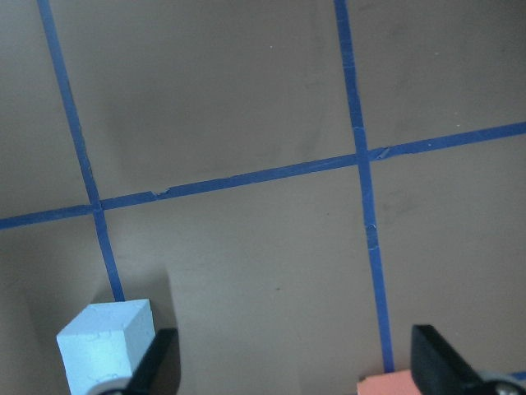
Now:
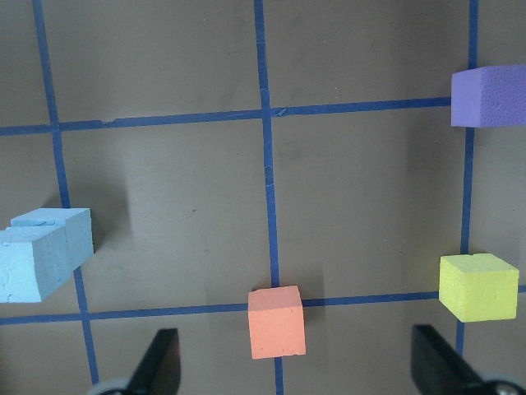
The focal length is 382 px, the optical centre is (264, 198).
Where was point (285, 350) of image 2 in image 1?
out of view
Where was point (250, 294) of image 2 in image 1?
[358, 384]
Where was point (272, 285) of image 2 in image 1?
[385, 370]
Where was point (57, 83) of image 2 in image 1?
[92, 152]
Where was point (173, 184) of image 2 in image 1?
[248, 260]
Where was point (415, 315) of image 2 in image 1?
out of view
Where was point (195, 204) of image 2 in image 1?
[278, 282]
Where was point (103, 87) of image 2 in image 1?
[149, 150]
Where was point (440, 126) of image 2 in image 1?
out of view
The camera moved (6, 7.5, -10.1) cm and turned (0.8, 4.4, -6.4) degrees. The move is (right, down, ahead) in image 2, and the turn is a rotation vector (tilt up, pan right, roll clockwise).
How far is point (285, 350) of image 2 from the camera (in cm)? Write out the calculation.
Match in image 1: out of view, so can't triangulate
Estimated depth ≈ 43.0 cm
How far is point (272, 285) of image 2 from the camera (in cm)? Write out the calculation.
Match in image 1: (385, 370)
Lens distortion: small
Corrected for the turn = (385, 370) rotated by (-0.8, -4.4, 6.4) degrees = (334, 384)
Disparity in y = 384 − 285 = 99 px
Pixels from centre = 384 − 198 = 186 px
Depth = (focal length × move down − pixels from centre × move ahead) ÷ disparity = (382 × 7.5 − 186 × (-10.1)) ÷ 99 = (2865 − (-1878.6)) ÷ 99 = 4743.6 ÷ 99 = 47.9 cm
